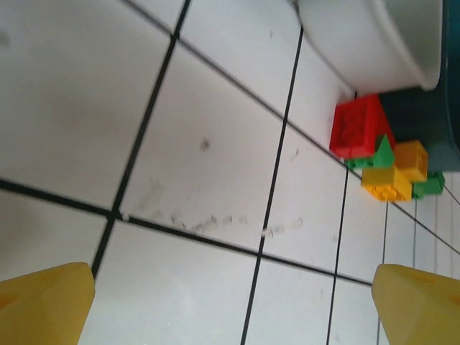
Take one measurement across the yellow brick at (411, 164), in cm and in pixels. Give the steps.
Physical span ≈ 4.2 cm
Endpoints: (411, 141), (411, 181)
Span in pixels = 181 - 141 = 40 px
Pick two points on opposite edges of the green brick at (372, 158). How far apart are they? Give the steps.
Physical span ≈ 3.7 cm
Endpoints: (355, 168), (391, 148)
Span in pixels = √((391 - 355)² + (168 - 148)²) = 41 px
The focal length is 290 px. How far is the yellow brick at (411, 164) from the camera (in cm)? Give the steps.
Distance from the camera = focal length × physical span / span in pixels = 290 × 4.2 / 40 = 30.4 cm
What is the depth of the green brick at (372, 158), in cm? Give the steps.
Distance from the camera = focal length × physical span / span in pixels = 290 × 3.7 / 41 = 26.2 cm
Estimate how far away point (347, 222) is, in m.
0.266
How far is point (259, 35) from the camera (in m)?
0.201
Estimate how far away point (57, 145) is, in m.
0.115
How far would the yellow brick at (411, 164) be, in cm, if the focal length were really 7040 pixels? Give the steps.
Distance from the camera = focal length × physical span / span in pixels = 7040 × 4.2 / 40 = 739.2 cm
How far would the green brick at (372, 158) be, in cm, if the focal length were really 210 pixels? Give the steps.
Distance from the camera = focal length × physical span / span in pixels = 210 × 3.7 / 41 = 19.0 cm
